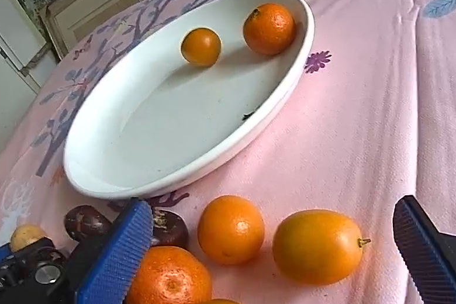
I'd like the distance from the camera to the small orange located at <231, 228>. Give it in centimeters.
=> 17.0 centimeters
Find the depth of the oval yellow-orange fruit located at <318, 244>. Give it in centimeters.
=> 14.2 centimeters
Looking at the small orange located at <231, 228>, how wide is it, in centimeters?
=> 3.4 centimeters
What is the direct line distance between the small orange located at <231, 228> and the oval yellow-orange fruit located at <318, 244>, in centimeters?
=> 4.9 centimeters
